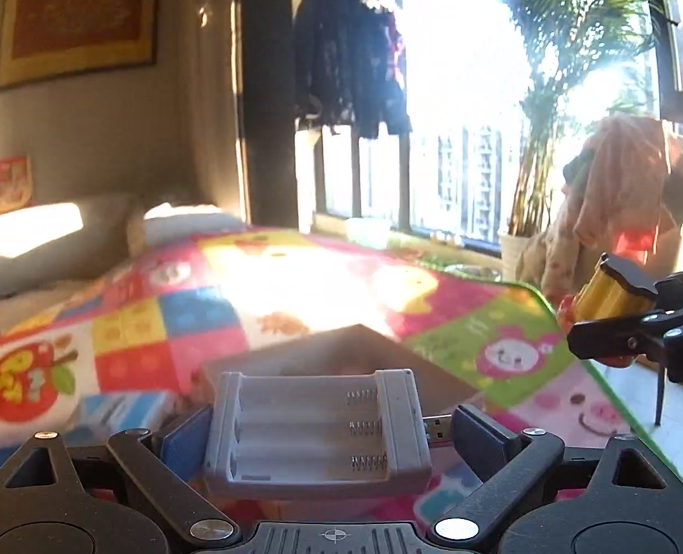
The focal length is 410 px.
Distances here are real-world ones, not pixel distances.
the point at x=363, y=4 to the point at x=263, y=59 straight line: 94.8 cm
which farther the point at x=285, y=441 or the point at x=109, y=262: the point at x=109, y=262
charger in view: true
